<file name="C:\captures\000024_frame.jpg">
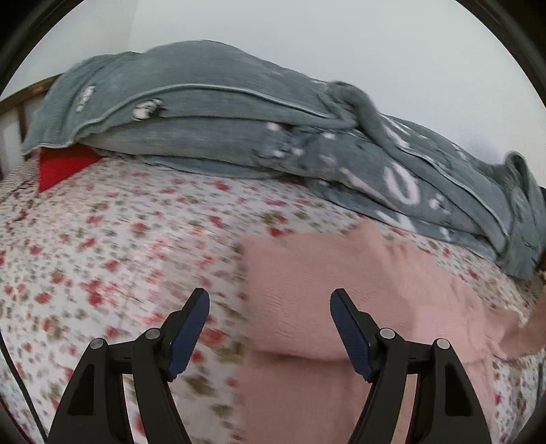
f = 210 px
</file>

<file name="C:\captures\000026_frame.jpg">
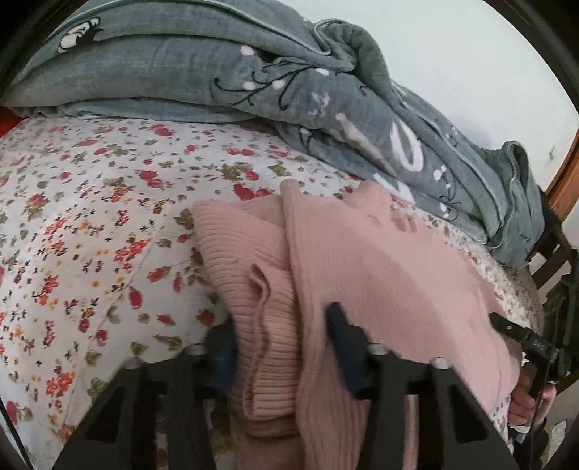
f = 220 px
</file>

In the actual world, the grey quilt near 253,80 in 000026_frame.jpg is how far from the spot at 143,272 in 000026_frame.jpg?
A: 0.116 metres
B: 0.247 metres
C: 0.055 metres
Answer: B
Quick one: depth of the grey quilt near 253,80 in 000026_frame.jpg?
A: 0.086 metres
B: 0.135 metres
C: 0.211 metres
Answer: C
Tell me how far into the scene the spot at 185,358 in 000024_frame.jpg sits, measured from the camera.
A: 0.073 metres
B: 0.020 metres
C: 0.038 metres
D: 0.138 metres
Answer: A
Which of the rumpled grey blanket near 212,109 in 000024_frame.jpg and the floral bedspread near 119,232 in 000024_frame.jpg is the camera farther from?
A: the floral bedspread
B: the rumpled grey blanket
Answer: B
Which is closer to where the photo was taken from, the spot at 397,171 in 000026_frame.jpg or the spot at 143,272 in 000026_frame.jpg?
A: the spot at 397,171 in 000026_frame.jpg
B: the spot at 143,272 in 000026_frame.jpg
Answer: B
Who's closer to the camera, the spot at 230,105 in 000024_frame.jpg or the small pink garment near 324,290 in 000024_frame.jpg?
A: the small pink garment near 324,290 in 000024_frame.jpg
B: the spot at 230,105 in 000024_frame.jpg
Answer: A
